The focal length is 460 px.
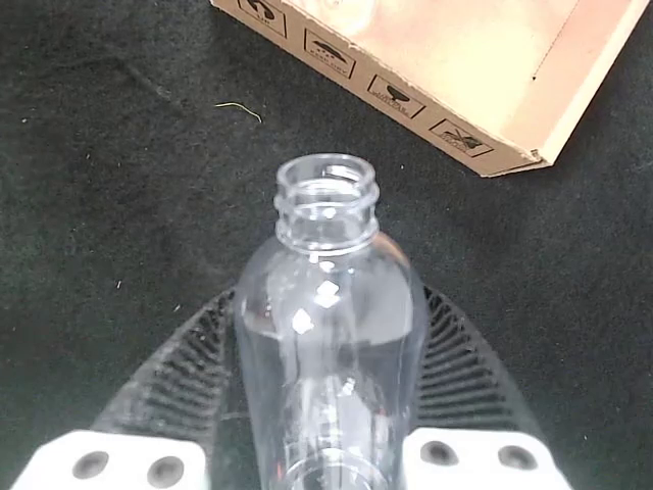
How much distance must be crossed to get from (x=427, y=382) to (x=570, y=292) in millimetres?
164

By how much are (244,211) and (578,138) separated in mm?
164

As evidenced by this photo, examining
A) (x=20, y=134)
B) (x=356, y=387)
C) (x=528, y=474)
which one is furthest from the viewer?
(x=20, y=134)

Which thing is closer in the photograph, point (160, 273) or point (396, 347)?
point (396, 347)

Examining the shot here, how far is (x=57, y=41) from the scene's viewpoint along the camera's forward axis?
211mm

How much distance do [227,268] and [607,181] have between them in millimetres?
189

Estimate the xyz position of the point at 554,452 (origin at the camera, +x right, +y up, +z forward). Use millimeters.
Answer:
(113, -103, 226)

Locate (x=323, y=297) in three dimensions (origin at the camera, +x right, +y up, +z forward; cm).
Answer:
(0.0, -1.2, 10.0)

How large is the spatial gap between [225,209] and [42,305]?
3.68 inches

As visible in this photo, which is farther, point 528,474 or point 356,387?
point 356,387

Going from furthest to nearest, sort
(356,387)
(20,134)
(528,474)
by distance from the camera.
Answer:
(20,134), (356,387), (528,474)

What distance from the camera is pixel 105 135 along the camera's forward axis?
212 millimetres

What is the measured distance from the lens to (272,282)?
0.106 metres

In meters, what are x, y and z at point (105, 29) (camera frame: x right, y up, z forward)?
(-0.098, 0.096, 0.212)

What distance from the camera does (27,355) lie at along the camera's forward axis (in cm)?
21.2

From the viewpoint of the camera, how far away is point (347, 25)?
21.6 centimetres

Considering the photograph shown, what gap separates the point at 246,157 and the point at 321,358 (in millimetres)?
137

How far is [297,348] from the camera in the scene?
0.327 feet

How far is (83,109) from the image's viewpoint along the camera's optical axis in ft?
0.694

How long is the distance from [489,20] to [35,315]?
0.829ft

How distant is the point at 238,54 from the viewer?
21.5 centimetres

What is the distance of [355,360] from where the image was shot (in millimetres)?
99

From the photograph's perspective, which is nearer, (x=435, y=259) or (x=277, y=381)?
(x=277, y=381)
